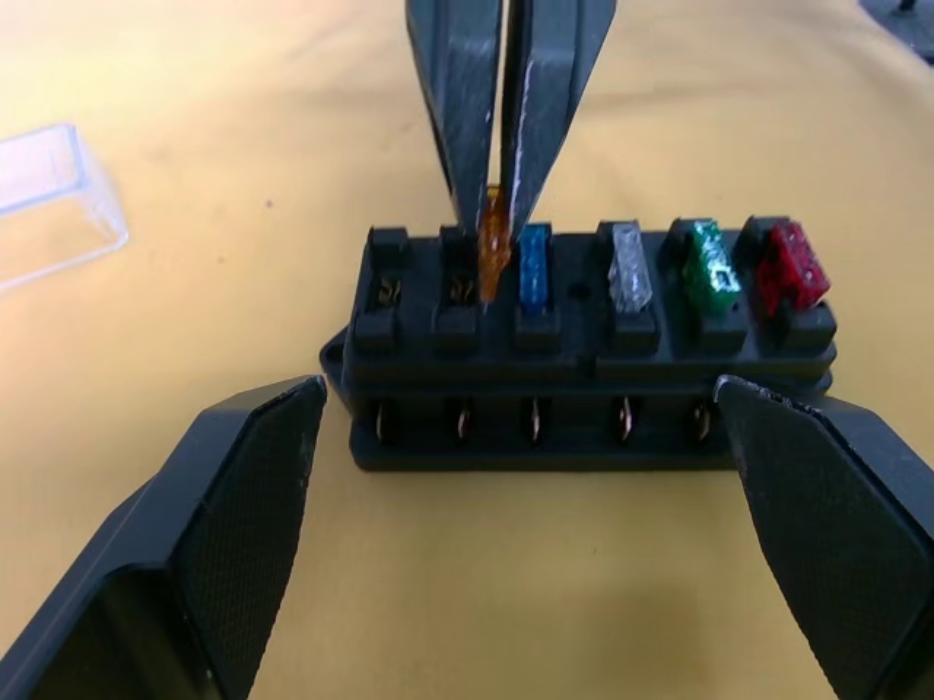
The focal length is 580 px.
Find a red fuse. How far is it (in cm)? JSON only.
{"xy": [790, 273], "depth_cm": 10.7}
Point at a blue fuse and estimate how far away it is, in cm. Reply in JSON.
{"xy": [533, 239], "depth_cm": 11.2}
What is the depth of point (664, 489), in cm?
11.8
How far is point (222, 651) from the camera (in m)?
0.064
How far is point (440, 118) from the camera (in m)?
0.088
